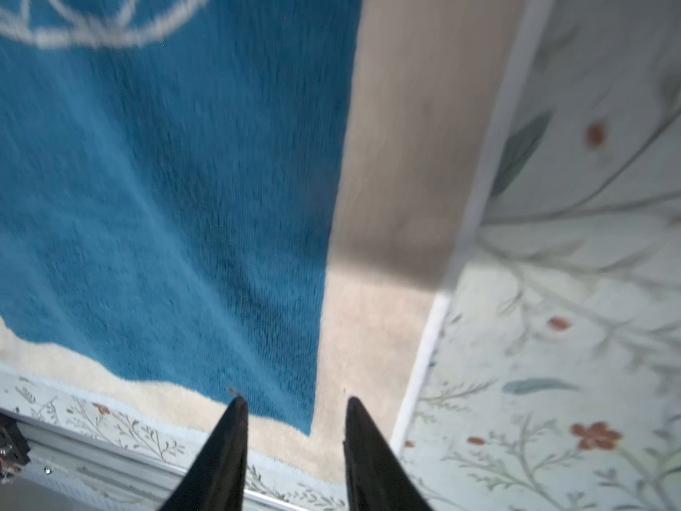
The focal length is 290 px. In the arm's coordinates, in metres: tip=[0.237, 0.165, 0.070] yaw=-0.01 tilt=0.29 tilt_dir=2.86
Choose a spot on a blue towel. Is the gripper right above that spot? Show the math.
Blue towel: at (128, 162)
Spot straight below the gripper: (327, 308)
Offset right in the image ≈ -0.088 m
Offset up in the image ≈ 0.067 m
Image right, in the arm's axes = (cos(yaw), sin(yaw)) = (cos(-0.01), sin(-0.01)) = (1.000, -0.010)
Image up, in the arm's axes = (-sin(yaw), cos(yaw)) = (0.010, 1.000)
Move = offset right × image right + offset up × image up = -0.088 × (1.000, -0.010) + 0.067 × (0.010, 1.000) = (-0.087, 0.068) m
Target = tip + move = (0.237, 0.165) + (-0.087, 0.068) = (0.150, 0.233) m
Length of the move = √((-0.087)² + 0.068²) = 0.110 m
Lined up (within 0.02 m)? 0.110 ≥ 0.02, so no
